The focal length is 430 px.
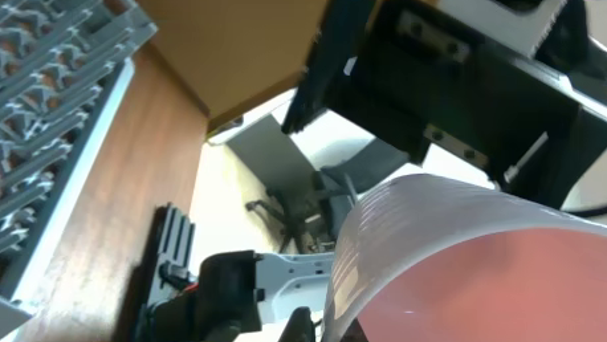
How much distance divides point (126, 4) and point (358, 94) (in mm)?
540

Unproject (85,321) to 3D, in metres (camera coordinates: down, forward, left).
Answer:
(0.159, 0.463, 0.230)

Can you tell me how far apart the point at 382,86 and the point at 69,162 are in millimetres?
427

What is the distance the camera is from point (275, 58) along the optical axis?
0.884 meters

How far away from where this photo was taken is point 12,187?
442mm

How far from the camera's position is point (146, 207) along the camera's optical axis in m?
0.630

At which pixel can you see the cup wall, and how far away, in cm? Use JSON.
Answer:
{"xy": [525, 324], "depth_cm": 13.6}

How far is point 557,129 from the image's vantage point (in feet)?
0.633

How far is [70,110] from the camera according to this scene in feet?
1.779

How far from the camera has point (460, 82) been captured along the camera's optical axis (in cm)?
21.0

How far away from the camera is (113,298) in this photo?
0.508 m

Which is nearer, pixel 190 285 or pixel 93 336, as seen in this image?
pixel 93 336

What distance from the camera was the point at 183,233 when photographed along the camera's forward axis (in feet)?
2.114

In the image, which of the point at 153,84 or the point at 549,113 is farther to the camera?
the point at 153,84

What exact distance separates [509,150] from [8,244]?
41.8cm

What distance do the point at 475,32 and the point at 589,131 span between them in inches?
2.67

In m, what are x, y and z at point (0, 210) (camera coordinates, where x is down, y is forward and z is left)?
(0.036, 0.410, 0.279)

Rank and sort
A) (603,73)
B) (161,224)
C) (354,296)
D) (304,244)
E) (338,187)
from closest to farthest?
1. (354,296)
2. (603,73)
3. (161,224)
4. (338,187)
5. (304,244)
